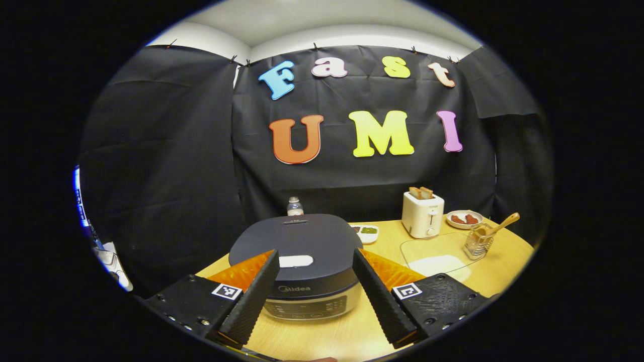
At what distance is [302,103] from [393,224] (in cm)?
89.9

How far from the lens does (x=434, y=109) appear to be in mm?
676

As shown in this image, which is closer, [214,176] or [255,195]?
[214,176]

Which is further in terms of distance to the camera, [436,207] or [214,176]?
[214,176]

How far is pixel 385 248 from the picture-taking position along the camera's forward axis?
18.77 inches

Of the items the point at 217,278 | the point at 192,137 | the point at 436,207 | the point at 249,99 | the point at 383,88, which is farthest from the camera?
the point at 249,99

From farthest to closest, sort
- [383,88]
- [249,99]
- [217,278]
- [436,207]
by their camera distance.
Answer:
[249,99] > [383,88] > [436,207] > [217,278]

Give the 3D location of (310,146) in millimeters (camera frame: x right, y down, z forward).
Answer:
(-51, -227, 863)

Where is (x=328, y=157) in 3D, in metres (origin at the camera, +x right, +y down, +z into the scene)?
(0.045, -0.153, 0.849)

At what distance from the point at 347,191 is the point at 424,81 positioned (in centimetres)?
96.9

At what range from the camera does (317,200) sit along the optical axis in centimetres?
86.4

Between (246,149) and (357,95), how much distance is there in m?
0.77

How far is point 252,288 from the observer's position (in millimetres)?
72

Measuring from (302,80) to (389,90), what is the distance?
0.56 meters

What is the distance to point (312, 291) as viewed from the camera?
143 millimetres

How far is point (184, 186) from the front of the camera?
0.61 metres

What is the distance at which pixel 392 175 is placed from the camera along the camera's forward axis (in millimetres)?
784

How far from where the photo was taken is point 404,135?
29.77 inches

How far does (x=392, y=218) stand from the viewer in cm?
80.4

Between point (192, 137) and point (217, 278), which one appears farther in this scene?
point (192, 137)

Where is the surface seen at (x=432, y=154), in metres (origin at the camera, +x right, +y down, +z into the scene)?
(0.620, -0.173, 0.709)

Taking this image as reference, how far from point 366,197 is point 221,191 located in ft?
2.69

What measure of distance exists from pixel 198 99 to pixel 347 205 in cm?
116.0
